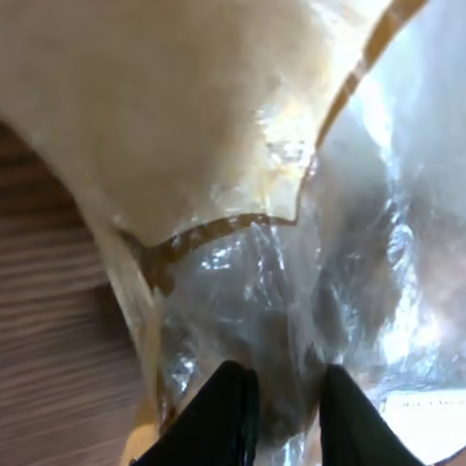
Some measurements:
> What move do the gripper fingers need, in their own frame, to reach the white label @ (456, 404) in inches? A rough figure will do. Tell me briefly.
Roughly 2 inches to the right, 1 inch down and 1 inch forward.
> How far should the hand move laterally to line up with the bag @ (385, 221) in inches? A rough figure will do. Tell me briefly.
1 inch to the right to line up with the bag @ (385, 221).
> gripper pushed 0.7 inches where it points... still short of the bag @ (385, 221)?
Yep
